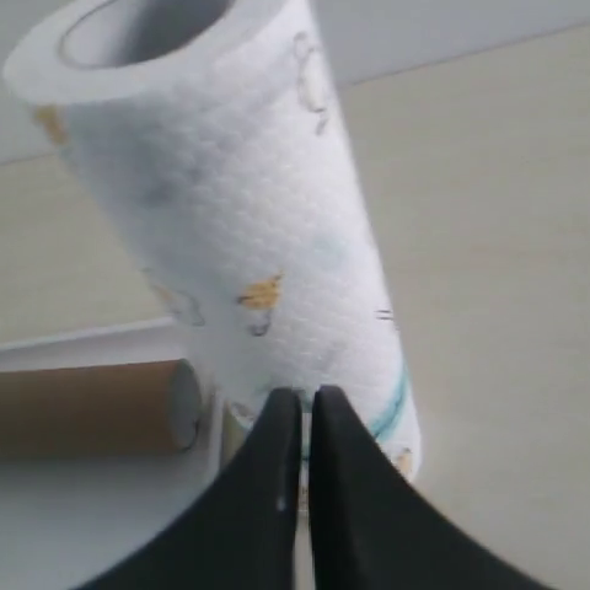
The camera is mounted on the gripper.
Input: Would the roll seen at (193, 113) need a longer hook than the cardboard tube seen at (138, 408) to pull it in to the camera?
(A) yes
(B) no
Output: B
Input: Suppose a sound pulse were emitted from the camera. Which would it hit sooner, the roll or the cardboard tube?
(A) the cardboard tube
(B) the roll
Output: B
